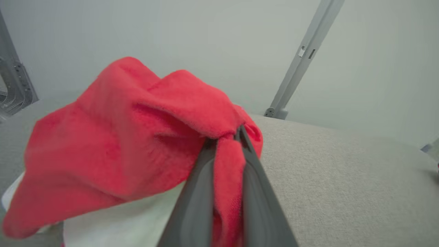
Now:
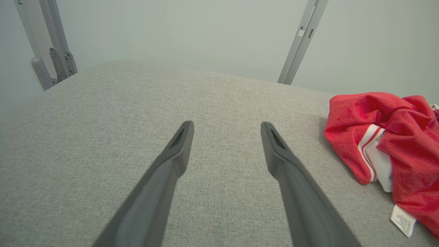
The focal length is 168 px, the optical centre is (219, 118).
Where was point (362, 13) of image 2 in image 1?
[369, 35]
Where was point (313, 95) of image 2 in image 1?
[321, 146]
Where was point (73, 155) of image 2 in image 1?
out of view
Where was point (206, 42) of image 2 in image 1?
[192, 58]
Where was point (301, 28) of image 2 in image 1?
[302, 47]
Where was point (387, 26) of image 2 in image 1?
[393, 50]
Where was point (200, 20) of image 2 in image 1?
[185, 32]
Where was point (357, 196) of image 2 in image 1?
out of view
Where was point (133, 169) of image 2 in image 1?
out of view
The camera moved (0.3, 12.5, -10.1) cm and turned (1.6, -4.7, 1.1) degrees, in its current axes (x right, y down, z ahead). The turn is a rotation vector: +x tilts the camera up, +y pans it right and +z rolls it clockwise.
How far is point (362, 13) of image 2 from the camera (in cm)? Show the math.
Same point in image 1: (369, 35)
Lens distortion: too large to triangulate
Estimated depth: about 62.0 cm
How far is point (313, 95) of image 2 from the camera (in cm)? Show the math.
Same point in image 1: (321, 146)
Lens distortion: small
Corrected for the turn = (321, 146) rotated by (-1.6, 4.7, -1.1) degrees = (342, 150)
Shift in y = 150 - 95 = 55 px
Pixels from centre = 150 - 118 = 32 px
Depth = (focal length * move down - pixels from centre * move ahead) / shift = (168 * 12.5 - 32 * (-10.1)) / 55 = (2100 - (-323.2)) / 55 = 2423.2 / 55 = 44.1 cm
